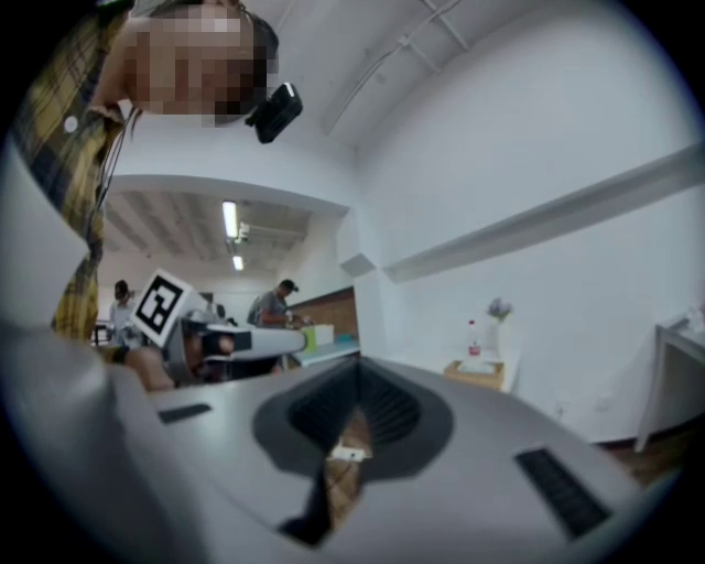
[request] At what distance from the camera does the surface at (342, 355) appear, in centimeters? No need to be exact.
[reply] 160 cm
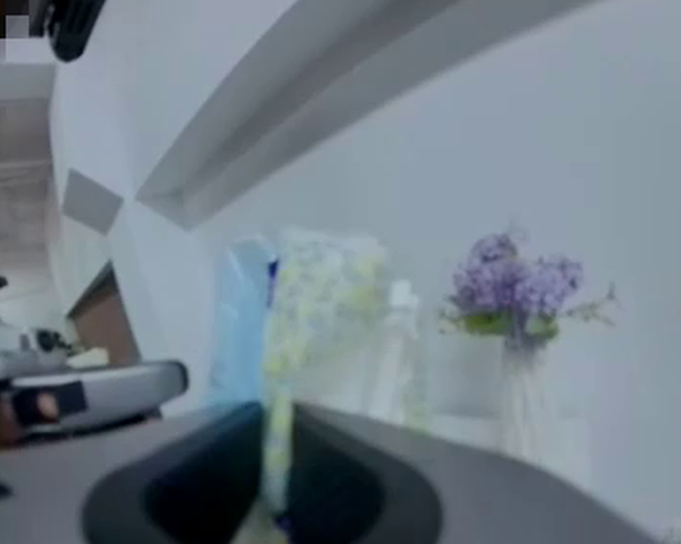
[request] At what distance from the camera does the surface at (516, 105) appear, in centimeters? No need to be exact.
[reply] 38 cm
